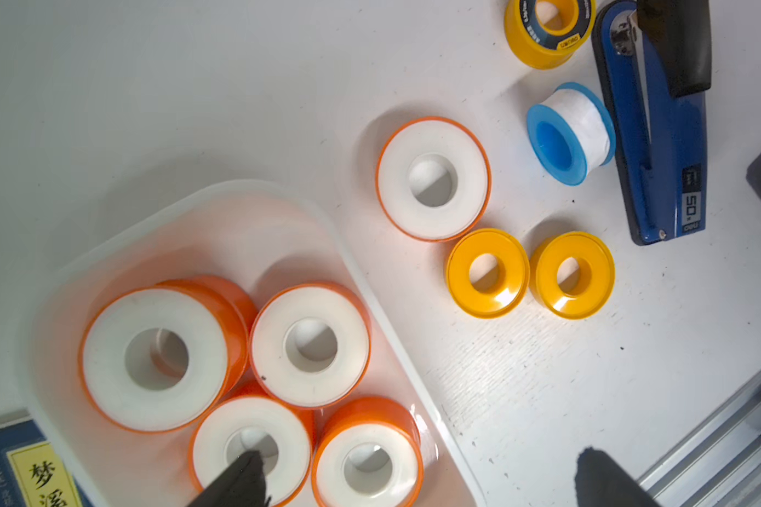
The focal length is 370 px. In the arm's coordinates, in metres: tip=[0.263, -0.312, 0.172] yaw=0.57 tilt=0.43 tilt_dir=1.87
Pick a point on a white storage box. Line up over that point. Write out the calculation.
White storage box: pixel (239, 232)
Spot straight below the gripper: (410, 357)
Gap right in the image ≈ -0.102 m
Gap up in the image ≈ 0.059 m
Image right, in the arm's axes = (cos(yaw), sin(yaw)) = (cos(0.57), sin(0.57)) = (0.842, 0.540)
Image up, in the arm's axes = (-sin(yaw), cos(yaw)) = (-0.540, 0.842)
Move = gap right · image right + gap up · image up = -0.102 · (0.842, 0.540) + 0.059 · (-0.540, 0.842) = (-0.118, -0.005) m
Target = tip + move = (0.263, -0.312) + (-0.118, -0.005) = (0.145, -0.317) m
Length of the move = √((-0.118)² + (-0.005)²) = 0.118 m
Lined up already (within 0.02 m)? 0.118 ≥ 0.02, so no
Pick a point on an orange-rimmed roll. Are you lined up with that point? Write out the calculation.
Orange-rimmed roll: pixel (367, 467)
Spot straight below the gripper: (410, 357)
Gap right in the image ≈ -0.026 m
Gap up in the image ≈ -0.092 m
Image right, in the arm's axes = (cos(yaw), sin(yaw)) = (cos(0.57), sin(0.57)) = (0.842, 0.540)
Image up, in the arm's axes = (-sin(yaw), cos(yaw)) = (-0.540, 0.842)
Move = gap right · image right + gap up · image up = -0.026 · (0.842, 0.540) + (-0.092) · (-0.540, 0.842) = (0.028, -0.092) m
Target = tip + move = (0.263, -0.312) + (0.028, -0.092) = (0.291, -0.404) m
Length of the move = √(0.028² + (-0.092)²) = 0.096 m
Lined up (within 0.02 m)? 0.096 ≥ 0.02, so no
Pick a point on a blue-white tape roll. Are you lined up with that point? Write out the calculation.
Blue-white tape roll: pixel (568, 122)
Spot straight below the gripper: (410, 357)
Gap right in the image ≈ 0.089 m
Gap up in the image ≈ 0.116 m
Image right, in the arm's axes = (cos(yaw), sin(yaw)) = (cos(0.57), sin(0.57)) = (0.842, 0.540)
Image up, in the arm's axes = (-sin(yaw), cos(yaw)) = (-0.540, 0.842)
Move = gap right · image right + gap up · image up = 0.089 · (0.842, 0.540) + 0.116 · (-0.540, 0.842) = (0.012, 0.146) m
Target = tip + move = (0.263, -0.312) + (0.012, 0.146) = (0.275, -0.166) m
Length of the move = √(0.012² + 0.146²) = 0.146 m
Lined up (within 0.02 m)? 0.146 ≥ 0.02, so no
